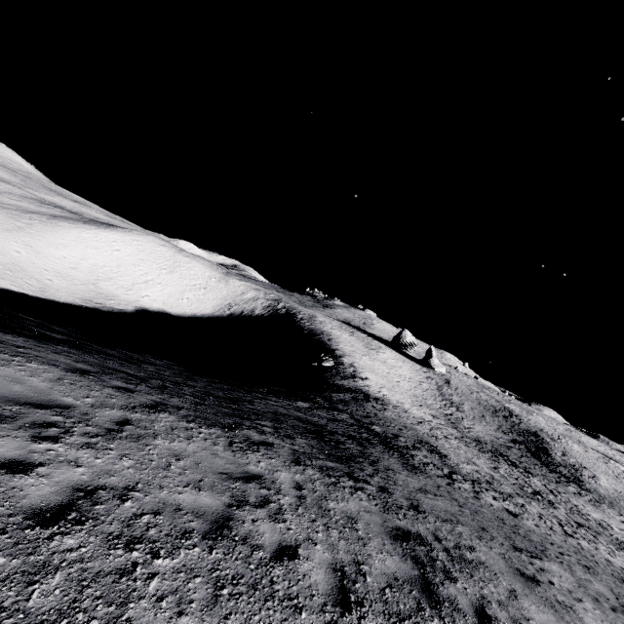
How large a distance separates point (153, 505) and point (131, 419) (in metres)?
2.64

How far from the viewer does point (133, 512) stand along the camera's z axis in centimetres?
439

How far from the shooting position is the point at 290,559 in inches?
194

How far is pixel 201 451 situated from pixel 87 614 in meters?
3.85

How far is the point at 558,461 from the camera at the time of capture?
5400 cm

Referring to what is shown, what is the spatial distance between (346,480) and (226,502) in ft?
15.2

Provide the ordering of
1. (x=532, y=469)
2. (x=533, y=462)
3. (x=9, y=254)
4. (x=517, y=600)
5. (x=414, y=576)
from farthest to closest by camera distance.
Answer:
(x=9, y=254) > (x=533, y=462) > (x=532, y=469) > (x=517, y=600) > (x=414, y=576)

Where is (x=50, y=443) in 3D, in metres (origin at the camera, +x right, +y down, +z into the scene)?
(-4.15, 2.08, 4.95)

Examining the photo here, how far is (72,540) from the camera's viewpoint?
3.60m

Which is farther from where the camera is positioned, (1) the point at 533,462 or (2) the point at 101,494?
(1) the point at 533,462

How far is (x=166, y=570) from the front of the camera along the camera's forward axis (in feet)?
12.4

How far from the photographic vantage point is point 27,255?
213 feet

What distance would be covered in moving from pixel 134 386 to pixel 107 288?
77900mm

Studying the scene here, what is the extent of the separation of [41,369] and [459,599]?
32.8ft

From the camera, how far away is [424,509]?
32.3 feet

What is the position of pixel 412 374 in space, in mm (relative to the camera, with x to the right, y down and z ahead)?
(24561, 15306, 75938)

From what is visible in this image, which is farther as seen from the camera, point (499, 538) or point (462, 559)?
point (499, 538)

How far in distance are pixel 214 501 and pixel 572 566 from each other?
1429 cm

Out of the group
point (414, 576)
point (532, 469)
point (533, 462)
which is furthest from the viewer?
point (533, 462)

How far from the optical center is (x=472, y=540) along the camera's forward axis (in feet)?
30.1

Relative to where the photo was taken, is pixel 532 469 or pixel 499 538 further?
pixel 532 469

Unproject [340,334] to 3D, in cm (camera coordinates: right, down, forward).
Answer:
(706, 562, 7656)

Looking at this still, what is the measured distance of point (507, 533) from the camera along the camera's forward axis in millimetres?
11695
